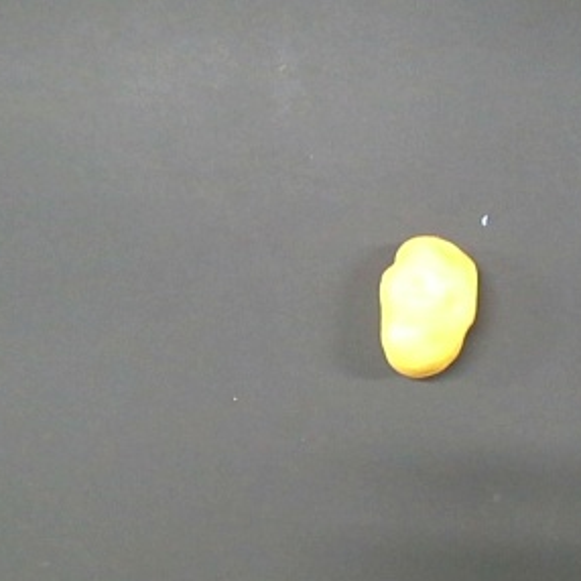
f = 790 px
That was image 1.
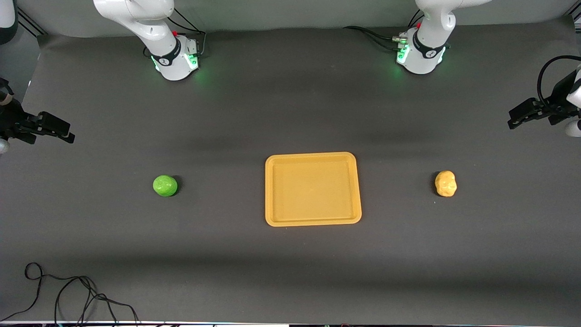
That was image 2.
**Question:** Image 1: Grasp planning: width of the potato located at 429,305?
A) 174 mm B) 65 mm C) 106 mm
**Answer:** B

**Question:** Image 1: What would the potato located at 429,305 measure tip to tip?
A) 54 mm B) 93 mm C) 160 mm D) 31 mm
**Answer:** B

